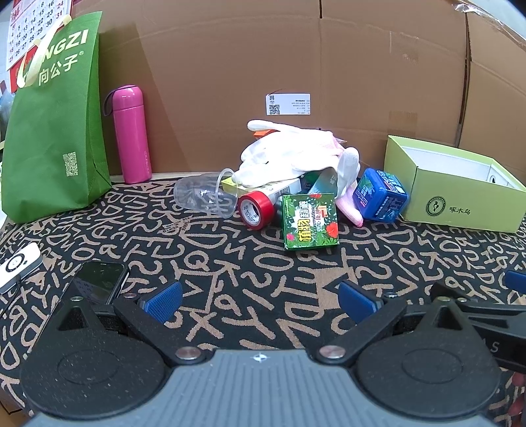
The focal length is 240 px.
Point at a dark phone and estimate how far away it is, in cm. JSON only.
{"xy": [99, 282], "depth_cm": 19.7}
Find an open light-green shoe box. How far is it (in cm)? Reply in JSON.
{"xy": [460, 207], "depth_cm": 26.9}
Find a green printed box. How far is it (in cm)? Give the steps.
Position in the image: (311, 221)
Edges: (308, 194), (311, 248)
Apparent span = √((311 − 308)² + (248 − 194)²) = 54 px
Physical span ≈ 5.8 cm
Distance from the camera = focal length × physical span ÷ apparent span = 240 × 5.8 ÷ 54 = 25.8 cm
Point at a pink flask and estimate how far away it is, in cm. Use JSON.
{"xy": [130, 135], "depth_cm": 35.7}
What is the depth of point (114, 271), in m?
0.213
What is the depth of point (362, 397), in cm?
4.3
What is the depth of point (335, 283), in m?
0.221
